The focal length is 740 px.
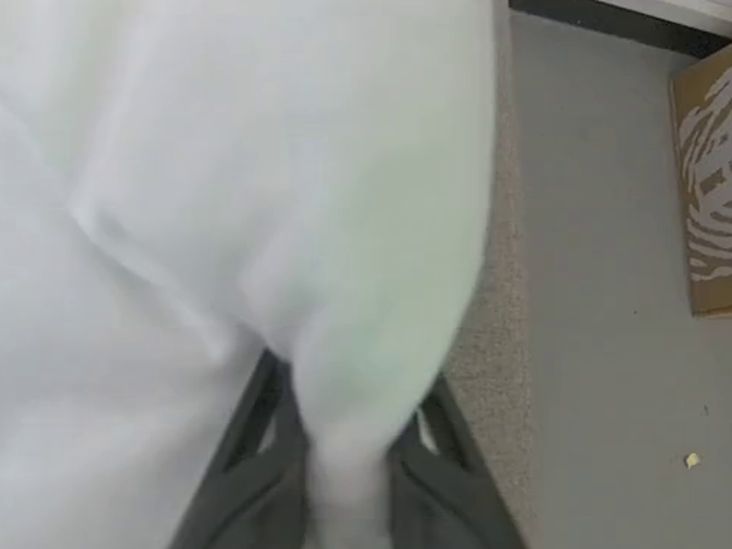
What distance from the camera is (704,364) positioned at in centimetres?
68.0

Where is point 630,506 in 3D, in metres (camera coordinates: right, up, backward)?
(0.221, -0.194, -0.622)

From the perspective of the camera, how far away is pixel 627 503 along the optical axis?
2.039 ft

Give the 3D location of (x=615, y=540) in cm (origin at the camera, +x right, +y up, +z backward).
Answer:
(20.5, -21.9, -61.2)

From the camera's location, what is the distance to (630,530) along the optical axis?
24.31 inches

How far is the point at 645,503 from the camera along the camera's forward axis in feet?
2.061

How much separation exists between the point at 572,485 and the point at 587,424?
52 millimetres

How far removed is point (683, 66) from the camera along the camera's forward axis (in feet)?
2.446

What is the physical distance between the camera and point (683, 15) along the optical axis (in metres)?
0.695

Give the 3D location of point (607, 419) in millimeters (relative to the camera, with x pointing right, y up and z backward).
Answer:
(203, -123, -630)

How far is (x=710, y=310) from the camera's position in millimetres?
667

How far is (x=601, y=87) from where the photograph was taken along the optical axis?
699mm

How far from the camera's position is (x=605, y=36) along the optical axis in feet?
2.338

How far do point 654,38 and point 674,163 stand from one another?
0.416ft
